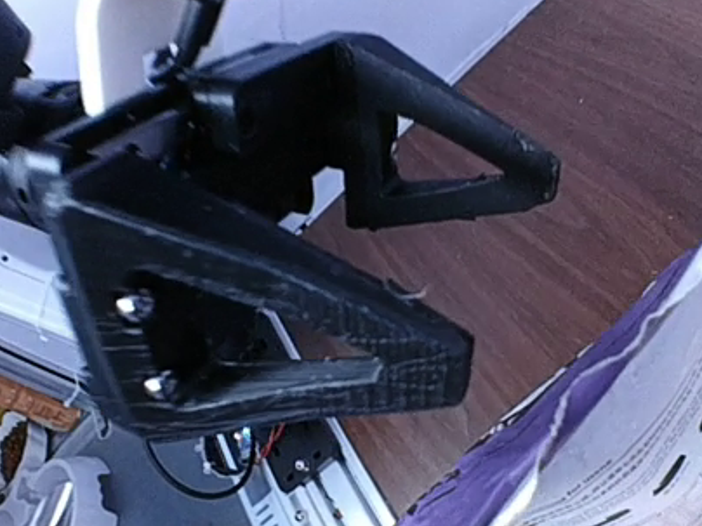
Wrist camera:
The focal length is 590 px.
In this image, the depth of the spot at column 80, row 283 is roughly 104 millimeters.
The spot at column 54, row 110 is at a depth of 163 millimeters.
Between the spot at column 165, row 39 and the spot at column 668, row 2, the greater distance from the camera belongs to the spot at column 668, row 2.
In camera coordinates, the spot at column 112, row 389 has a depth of 119 millimeters.
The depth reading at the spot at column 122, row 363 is 114 millimeters.
